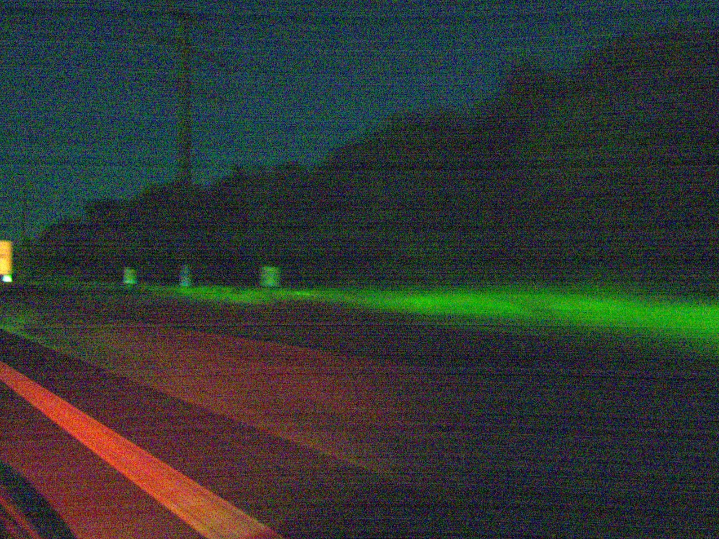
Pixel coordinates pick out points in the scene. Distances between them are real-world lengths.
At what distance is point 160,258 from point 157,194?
3106 centimetres

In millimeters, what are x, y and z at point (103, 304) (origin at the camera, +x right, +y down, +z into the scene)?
(-5251, 695, 9466)

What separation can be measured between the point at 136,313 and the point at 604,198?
24254mm

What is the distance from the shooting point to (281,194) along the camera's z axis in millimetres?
39727

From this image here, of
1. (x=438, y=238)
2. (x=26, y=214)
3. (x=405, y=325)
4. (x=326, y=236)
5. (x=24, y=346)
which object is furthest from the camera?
(x=326, y=236)

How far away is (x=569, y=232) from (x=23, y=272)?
2731 cm

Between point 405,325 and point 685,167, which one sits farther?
point 685,167

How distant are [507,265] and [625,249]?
6789 mm

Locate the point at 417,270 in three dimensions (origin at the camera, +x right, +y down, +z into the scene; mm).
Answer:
(3906, 31, 29898)

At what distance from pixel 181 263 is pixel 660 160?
45.9 meters

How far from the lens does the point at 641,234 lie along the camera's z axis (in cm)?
2343

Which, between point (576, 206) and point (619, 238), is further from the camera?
point (576, 206)

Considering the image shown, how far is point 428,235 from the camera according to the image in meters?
30.2

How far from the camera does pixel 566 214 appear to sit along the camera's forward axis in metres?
25.7

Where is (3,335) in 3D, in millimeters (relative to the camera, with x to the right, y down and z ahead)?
(-9027, 1639, 11854)

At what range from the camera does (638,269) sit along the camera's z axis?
22.5m

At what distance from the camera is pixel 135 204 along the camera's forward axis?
69.6 m

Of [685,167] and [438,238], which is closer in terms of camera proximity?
[685,167]

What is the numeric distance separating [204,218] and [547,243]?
3688 centimetres

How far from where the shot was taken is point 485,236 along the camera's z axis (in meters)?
30.8

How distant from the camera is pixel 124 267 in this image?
65.4 metres

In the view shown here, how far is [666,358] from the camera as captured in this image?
2.41 meters

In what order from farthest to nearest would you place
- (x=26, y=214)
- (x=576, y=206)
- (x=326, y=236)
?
1. (x=326, y=236)
2. (x=576, y=206)
3. (x=26, y=214)
